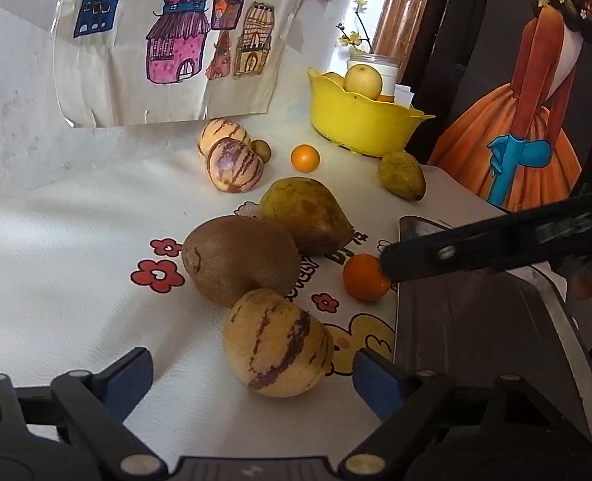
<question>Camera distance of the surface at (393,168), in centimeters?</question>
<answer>46.1 centimeters</answer>
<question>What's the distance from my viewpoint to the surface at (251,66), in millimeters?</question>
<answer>434 millimeters</answer>
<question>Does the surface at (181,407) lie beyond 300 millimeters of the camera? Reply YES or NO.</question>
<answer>NO</answer>
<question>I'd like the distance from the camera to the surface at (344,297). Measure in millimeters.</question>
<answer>252 millimeters</answer>
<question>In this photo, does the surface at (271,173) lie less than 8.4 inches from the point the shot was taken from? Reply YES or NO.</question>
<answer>NO</answer>
